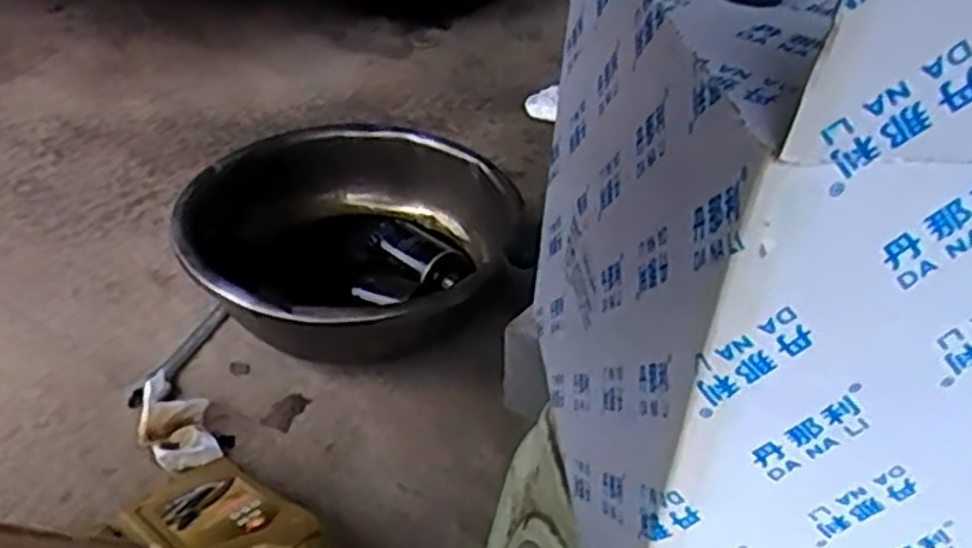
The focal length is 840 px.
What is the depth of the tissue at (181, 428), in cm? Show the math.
Opposite edges: (164, 373), (164, 470)
Physical size ≈ 9.8 cm
Size in pixels = 470 − 373 = 97 px
Distance from the camera = focal length × physical size / size in pixels = 840 × 9.8 / 97 = 84.9 cm
